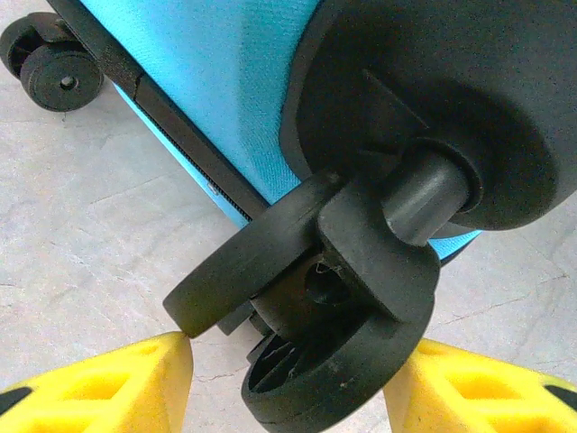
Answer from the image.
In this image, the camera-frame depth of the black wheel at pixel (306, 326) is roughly 3.3 inches.
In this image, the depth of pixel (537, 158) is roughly 2.9 inches.
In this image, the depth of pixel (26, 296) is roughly 10.2 inches.
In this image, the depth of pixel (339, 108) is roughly 3.8 inches.
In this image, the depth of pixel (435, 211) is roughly 3.0 inches.
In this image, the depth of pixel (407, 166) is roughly 3.1 inches.
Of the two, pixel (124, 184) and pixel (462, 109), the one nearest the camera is pixel (462, 109).
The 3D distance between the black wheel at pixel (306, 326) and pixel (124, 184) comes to 9.7 inches.
